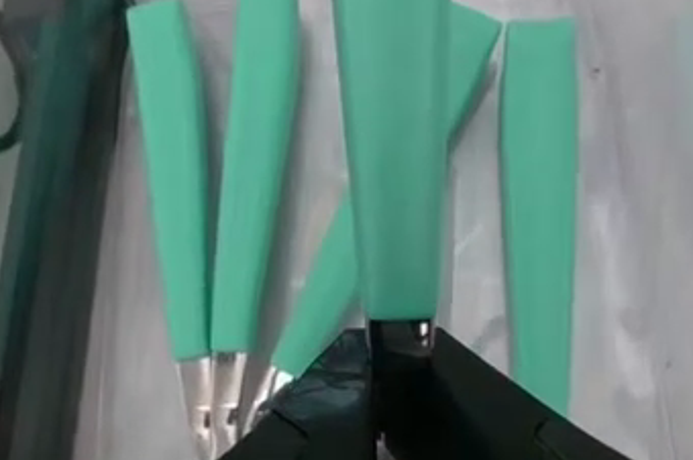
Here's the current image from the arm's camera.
Give your best guess for how wide the plain teal handle seen at column 166, row 64 is. Measure in centimetres.
1.6 centimeters
What's the depth to the plain teal handle seen at column 166, row 64, in centimetres?
18.8 centimeters
